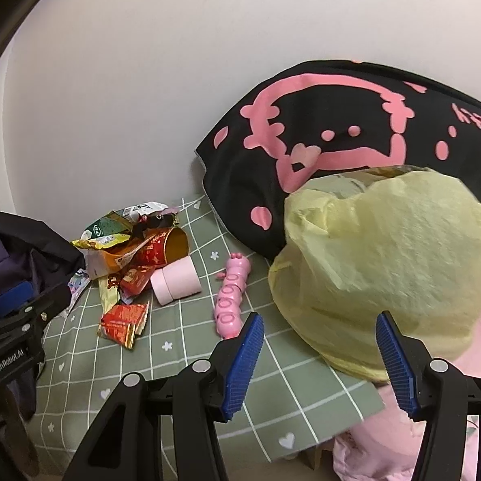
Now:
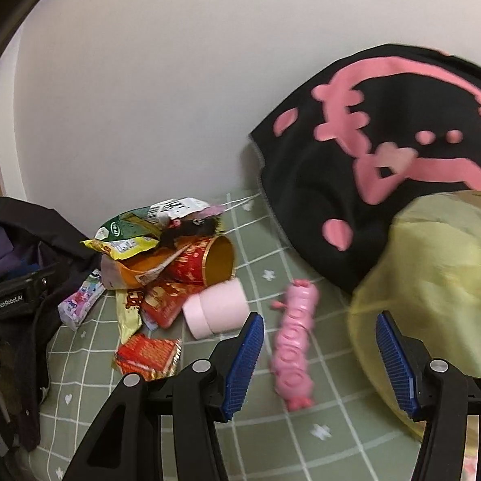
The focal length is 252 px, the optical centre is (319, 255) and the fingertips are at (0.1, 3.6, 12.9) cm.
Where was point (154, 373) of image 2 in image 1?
[130, 327]
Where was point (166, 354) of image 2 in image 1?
[138, 315]
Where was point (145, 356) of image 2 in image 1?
[123, 317]
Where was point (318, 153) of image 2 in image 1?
[246, 159]
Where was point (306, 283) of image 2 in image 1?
[240, 255]
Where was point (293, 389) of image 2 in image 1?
[227, 325]
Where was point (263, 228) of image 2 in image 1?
[209, 221]
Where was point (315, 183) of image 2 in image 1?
[243, 181]
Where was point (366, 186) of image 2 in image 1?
[284, 180]
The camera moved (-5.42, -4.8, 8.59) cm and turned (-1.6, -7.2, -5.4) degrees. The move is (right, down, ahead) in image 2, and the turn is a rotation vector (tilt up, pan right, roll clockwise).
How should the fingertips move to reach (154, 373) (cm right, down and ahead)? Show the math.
Same point in image 1: (130, 327)
Lens distortion: too large to triangulate
Depth by eye ≈ 17.5 cm
Right of the camera ≈ -15.1 cm
Down from the camera ≈ 10.8 cm
From the fingertips = (right, down, depth) − fingertips = (-15.1, 10.8, 17.5) − (0.1, 3.6, 12.9) = (-15.2, 7.2, 4.6) cm
Between the fingers? no
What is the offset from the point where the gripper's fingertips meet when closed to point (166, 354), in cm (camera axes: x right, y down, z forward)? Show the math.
Same point in image 1: (138, 315)
Lens distortion: too large to triangulate
Depth by eye ≈ 19.5 cm
Right of the camera ≈ -14.7 cm
Down from the camera ≈ 9.5 cm
From the fingertips = (right, down, depth) − fingertips = (-14.7, 9.5, 19.5) − (0.1, 3.6, 12.9) = (-14.8, 5.9, 6.6) cm
Between the fingers? no
